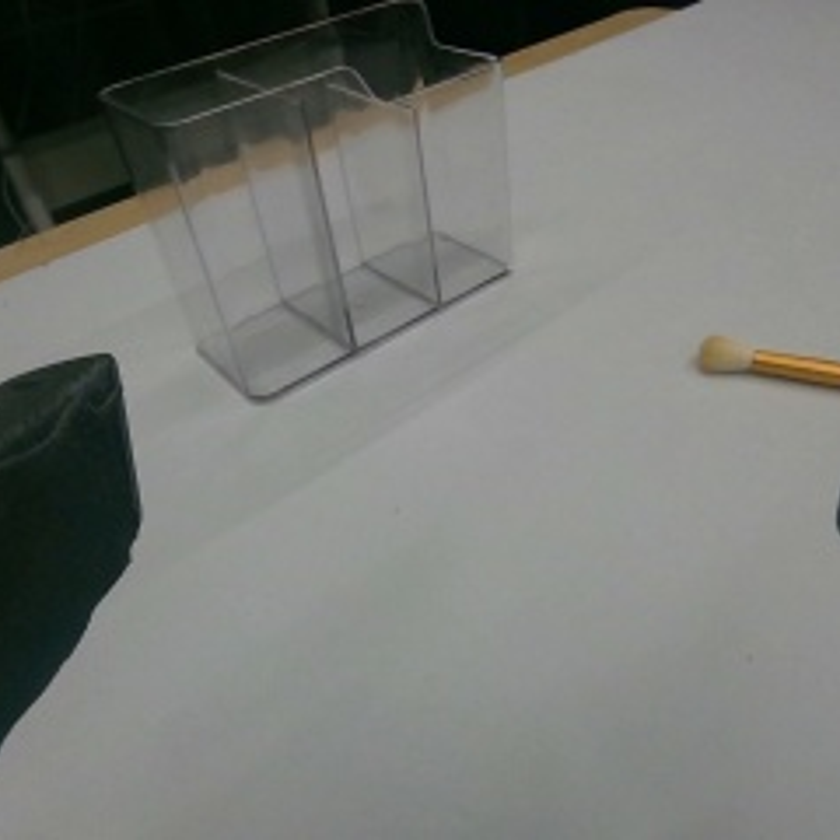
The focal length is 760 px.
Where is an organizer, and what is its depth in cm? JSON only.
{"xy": [309, 145], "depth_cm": 23.5}
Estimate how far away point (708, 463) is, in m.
0.224
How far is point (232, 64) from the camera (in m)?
0.271
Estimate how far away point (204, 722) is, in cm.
17.8
